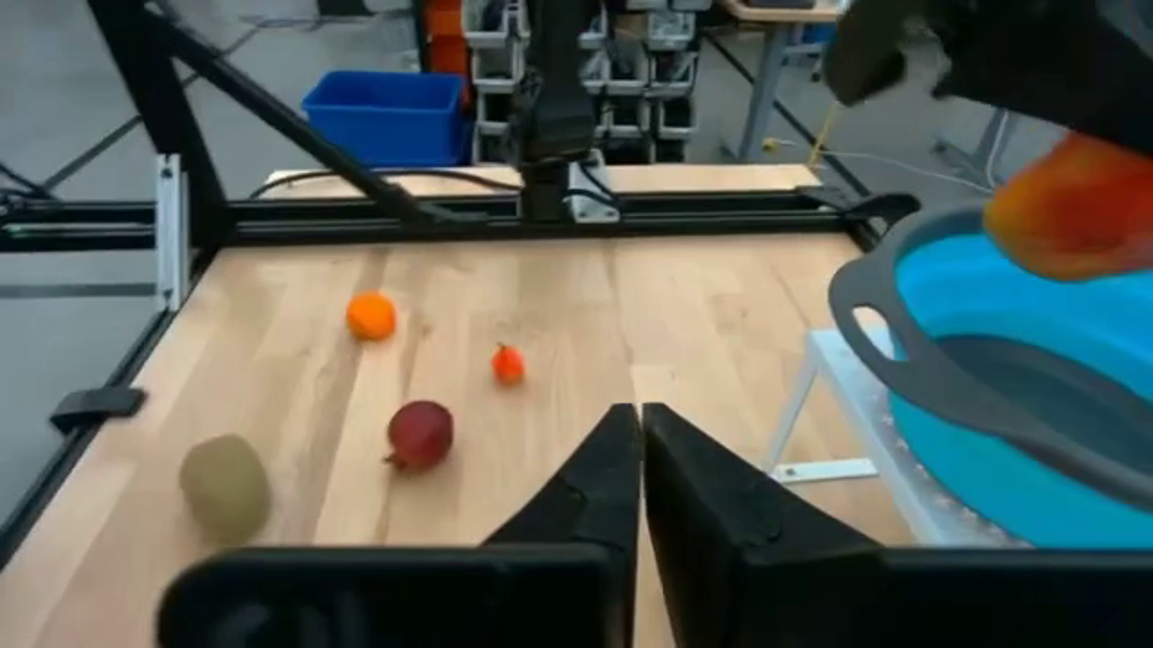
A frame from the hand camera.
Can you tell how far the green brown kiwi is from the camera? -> Around 36.5 cm.
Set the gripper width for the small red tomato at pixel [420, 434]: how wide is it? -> Around 4.5 cm.
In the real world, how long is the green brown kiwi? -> Around 6.7 cm.
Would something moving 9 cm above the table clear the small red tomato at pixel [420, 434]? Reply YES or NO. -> YES.
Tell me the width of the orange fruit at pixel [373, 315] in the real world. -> Around 4.2 cm.
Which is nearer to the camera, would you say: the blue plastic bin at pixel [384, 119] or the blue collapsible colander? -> The blue collapsible colander.
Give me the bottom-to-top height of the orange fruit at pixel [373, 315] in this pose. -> Around 2.8 cm.
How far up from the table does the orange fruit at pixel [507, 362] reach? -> Around 2.6 cm.
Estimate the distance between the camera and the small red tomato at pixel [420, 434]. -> Around 40.8 cm.
